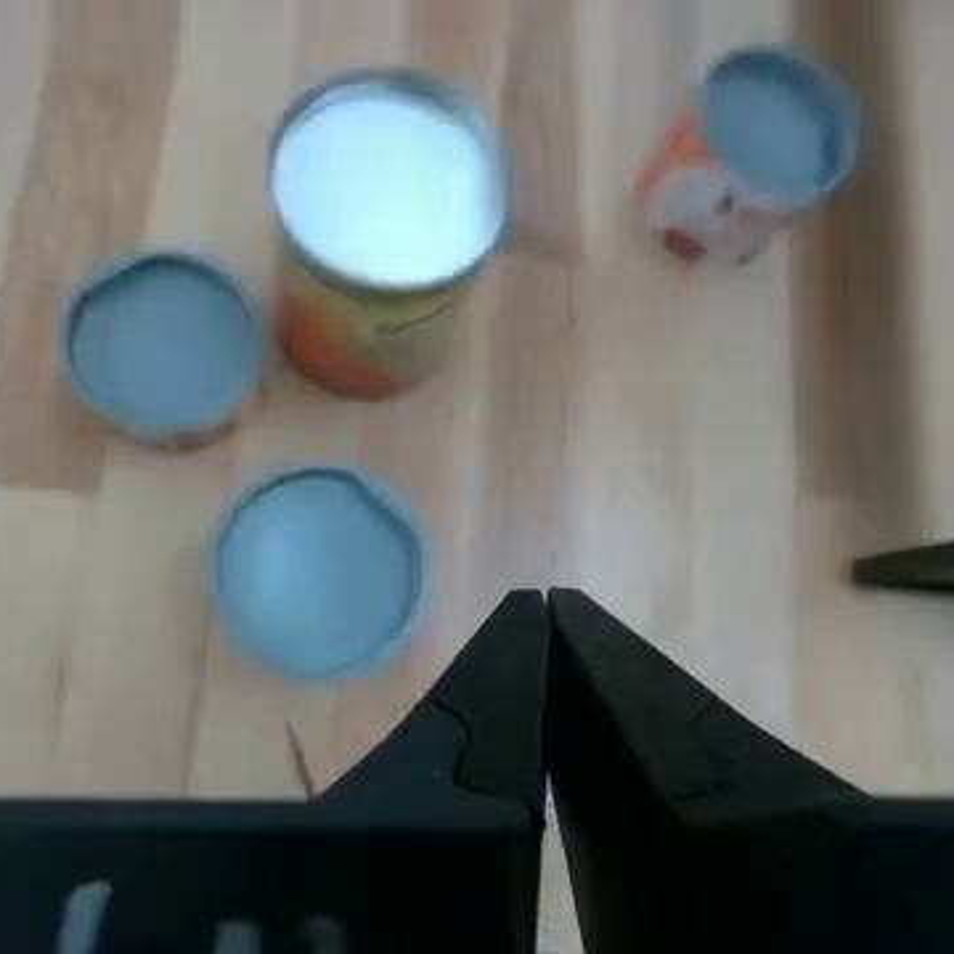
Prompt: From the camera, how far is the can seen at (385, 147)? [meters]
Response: It's roughly 0.242m from the lens.

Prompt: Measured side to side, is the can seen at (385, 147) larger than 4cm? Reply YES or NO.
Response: YES

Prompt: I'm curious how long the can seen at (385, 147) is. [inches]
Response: About 4.2in.

